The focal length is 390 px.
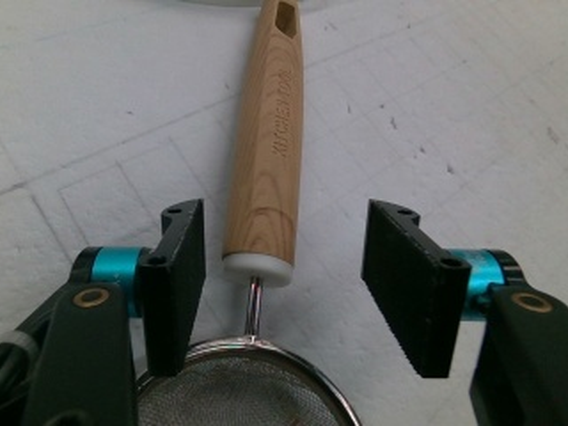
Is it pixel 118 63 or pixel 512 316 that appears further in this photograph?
pixel 118 63

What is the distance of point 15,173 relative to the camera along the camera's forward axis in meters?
0.105

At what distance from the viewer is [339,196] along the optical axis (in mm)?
142

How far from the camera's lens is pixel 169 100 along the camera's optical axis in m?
0.134

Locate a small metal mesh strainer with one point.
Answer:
(245, 394)

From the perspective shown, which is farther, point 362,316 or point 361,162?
point 361,162

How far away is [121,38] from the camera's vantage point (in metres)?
0.138

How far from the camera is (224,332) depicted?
10.7 centimetres

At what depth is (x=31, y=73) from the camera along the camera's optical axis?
119 millimetres

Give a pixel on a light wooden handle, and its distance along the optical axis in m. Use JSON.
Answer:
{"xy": [272, 151], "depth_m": 0.117}

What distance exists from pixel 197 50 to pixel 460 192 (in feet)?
0.394

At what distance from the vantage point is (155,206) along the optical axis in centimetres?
11.6

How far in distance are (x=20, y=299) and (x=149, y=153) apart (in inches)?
2.23

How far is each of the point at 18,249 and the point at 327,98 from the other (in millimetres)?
124

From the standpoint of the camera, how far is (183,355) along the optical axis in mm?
74

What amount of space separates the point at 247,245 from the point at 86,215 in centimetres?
4.9

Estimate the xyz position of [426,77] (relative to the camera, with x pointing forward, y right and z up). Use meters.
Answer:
(0.188, 0.067, 0.064)

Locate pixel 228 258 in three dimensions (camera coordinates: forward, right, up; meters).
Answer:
(0.104, -0.015, -0.012)

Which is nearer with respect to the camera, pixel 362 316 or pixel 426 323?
pixel 426 323
